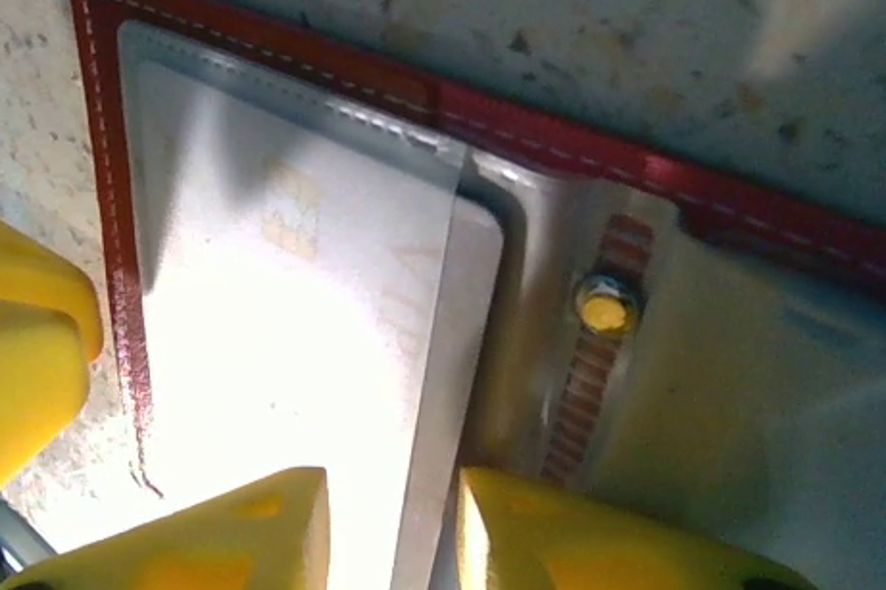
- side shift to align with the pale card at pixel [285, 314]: Left: 1.4 centimetres
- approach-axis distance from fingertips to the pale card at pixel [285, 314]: 1.6 centimetres
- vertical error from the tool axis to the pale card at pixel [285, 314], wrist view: Up: 1.7 centimetres
